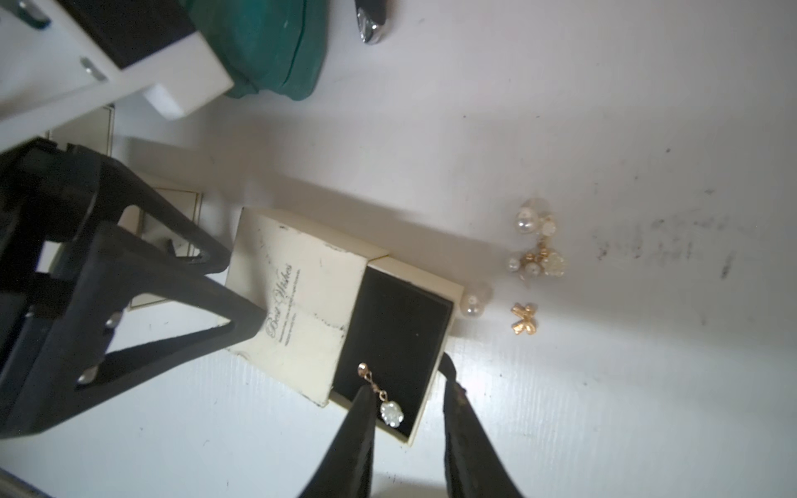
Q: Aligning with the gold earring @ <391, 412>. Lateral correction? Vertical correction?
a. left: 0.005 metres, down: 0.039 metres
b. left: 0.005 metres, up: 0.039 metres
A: a.
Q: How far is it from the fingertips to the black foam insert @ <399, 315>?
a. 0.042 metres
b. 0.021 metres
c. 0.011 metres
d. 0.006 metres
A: a.
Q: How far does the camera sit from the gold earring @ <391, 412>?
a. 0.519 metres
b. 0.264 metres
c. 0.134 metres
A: c.
